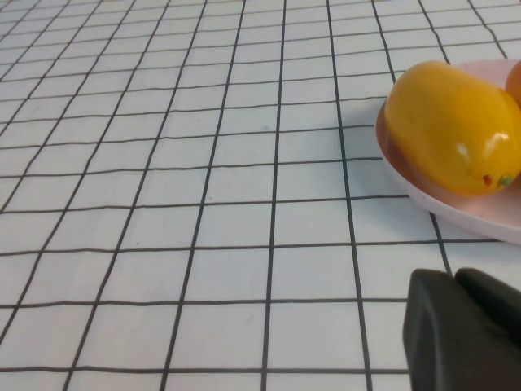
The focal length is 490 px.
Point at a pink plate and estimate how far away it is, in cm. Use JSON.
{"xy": [460, 212], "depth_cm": 26.4}
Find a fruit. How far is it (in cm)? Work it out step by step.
Pixel: (453, 122)
Edges: (431, 179), (481, 80)
Apparent size = √((481 - 431)² + (179 - 80)²) = 111 px
Actual size ≈ 6.4 cm
Distance from the camera = focal length × actual size / apparent size = 490 × 6.4 / 111 = 28.3 cm
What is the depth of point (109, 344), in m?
0.261
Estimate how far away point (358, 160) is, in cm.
34.5
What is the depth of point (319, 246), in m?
0.290
